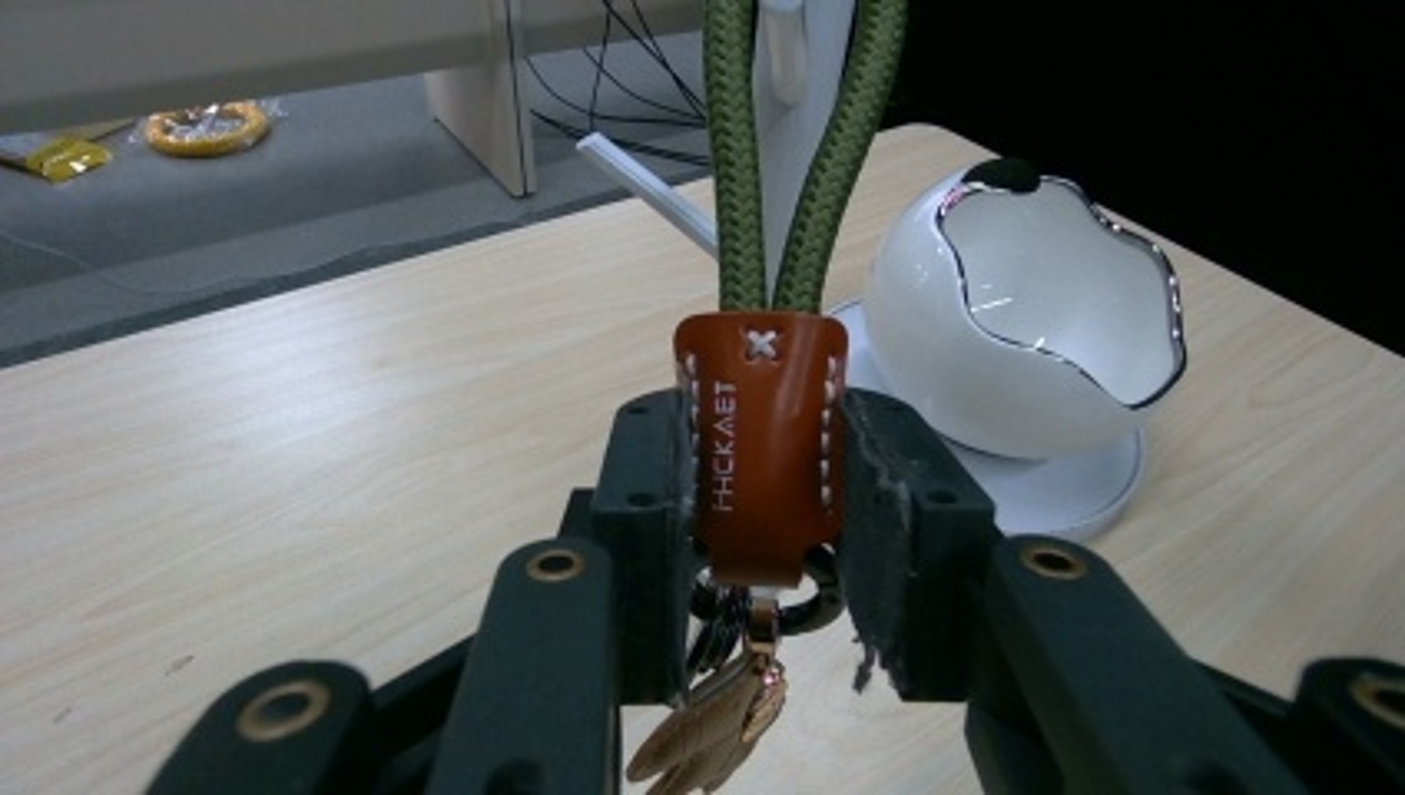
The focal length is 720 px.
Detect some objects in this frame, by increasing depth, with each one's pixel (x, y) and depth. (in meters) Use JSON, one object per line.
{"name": "white saucer", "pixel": [1075, 498], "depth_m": 0.311}
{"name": "white ceramic cup", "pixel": [1005, 306], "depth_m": 0.351}
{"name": "yellow plastic wrapper", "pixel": [51, 157], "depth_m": 1.697}
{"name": "yellow tape roll", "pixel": [230, 127], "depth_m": 1.849}

